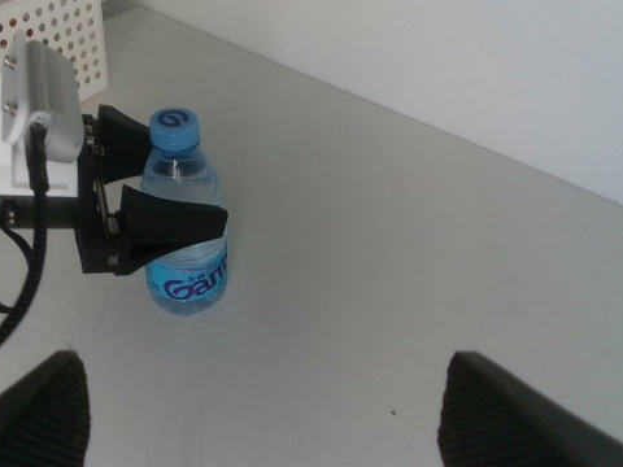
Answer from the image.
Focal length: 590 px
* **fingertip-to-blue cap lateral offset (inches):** 1.8 to the left
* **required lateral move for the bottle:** left
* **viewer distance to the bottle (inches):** 16.8
